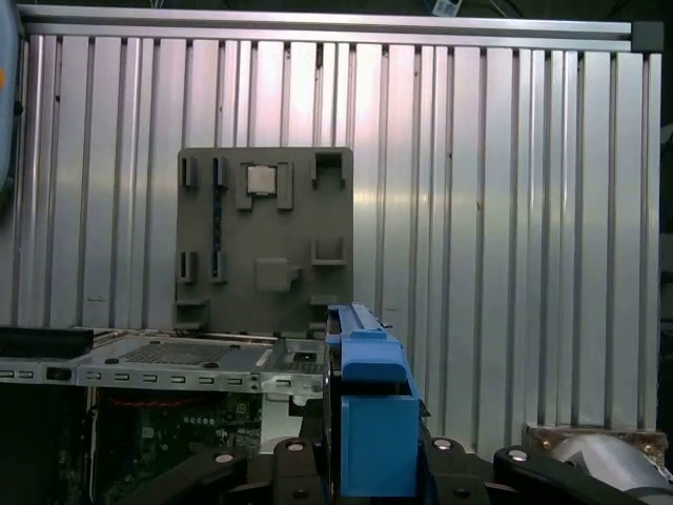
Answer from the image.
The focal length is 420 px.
[INFO] pixel (522, 137) depth (metres): 0.51
[INFO] range pixel (531, 281) to pixel (614, 145) (metres): 0.20
[INFO] pixel (474, 251) depth (metres): 0.50
[INFO] camera range to pixel (614, 145) (metres): 0.50
[INFO] pixel (232, 216) depth value (metres): 0.49
[INFO] pixel (634, 79) observed depth (metres): 0.51
